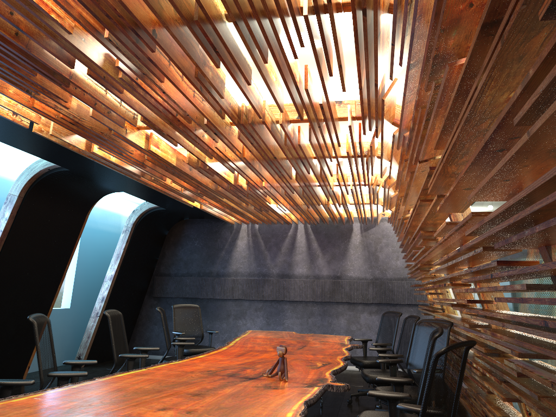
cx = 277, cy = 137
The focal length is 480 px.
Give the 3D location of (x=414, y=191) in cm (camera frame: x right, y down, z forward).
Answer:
(143, 57, 499)

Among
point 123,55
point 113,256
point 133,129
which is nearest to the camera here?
point 123,55

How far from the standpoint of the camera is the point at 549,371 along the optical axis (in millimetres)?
2438

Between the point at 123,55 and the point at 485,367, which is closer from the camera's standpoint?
the point at 123,55

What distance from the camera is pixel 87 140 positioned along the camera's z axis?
539 cm

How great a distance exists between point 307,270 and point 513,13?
31.4 feet

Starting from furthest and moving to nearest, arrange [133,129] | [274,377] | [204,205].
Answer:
[204,205], [133,129], [274,377]

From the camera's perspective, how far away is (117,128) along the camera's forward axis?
4.69 meters

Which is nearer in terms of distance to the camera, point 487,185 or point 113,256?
point 487,185

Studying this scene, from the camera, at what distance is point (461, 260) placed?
3330 millimetres

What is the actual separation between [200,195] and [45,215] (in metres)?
2.33

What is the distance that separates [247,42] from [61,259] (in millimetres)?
6454

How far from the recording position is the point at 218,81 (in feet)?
12.0

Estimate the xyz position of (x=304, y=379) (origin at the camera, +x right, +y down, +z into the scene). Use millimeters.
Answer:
(208, 1875, 3686)

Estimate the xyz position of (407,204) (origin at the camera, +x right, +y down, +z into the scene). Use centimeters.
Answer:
(154, 80, 566)

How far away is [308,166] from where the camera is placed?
6.01 meters

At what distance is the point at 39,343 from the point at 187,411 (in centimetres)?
188

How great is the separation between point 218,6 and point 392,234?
27.8 ft

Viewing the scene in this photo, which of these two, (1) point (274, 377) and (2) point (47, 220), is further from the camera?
(2) point (47, 220)

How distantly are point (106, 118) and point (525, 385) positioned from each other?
12.7 feet

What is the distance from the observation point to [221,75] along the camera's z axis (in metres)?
3.75

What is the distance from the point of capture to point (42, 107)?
13.6 feet

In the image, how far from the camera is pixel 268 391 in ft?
10.5
